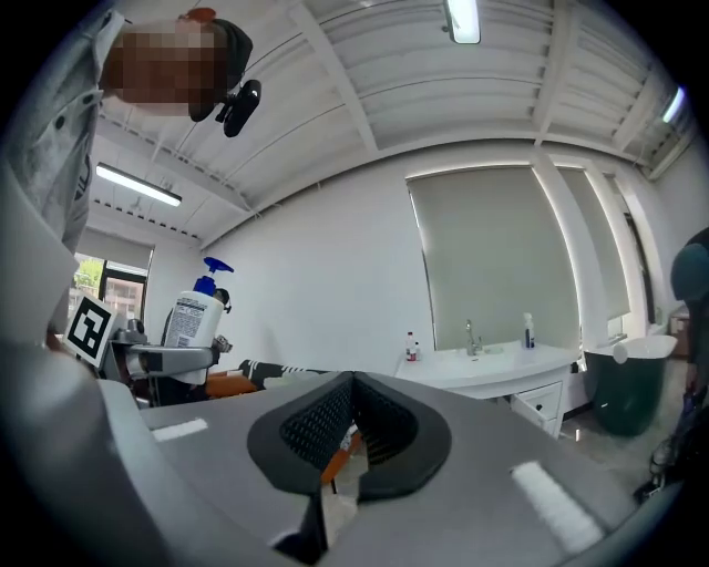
Operator: For this image, determine the depth of the spot at 435,188. Use m.
Robot: 1.47
Operator: Checking: how far is the spot at 276,137 from my camera right now? Use m.
Robot: 1.25
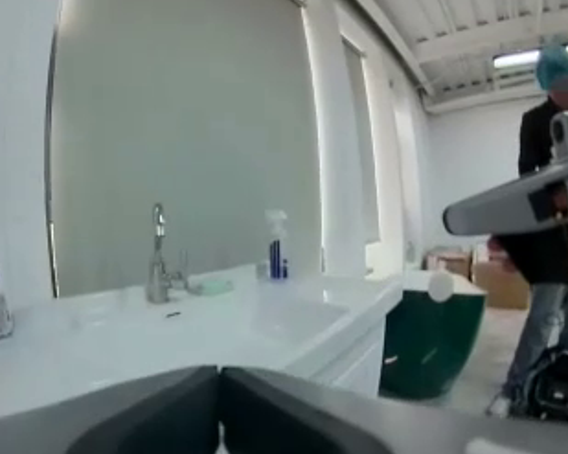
Operator: For this image, determine the depth of the spot at 285,359. Use m.
Robot: 0.38
Operator: Checking: how far is the spot at 302,94 from my camera right now? Use m.
Robot: 1.67
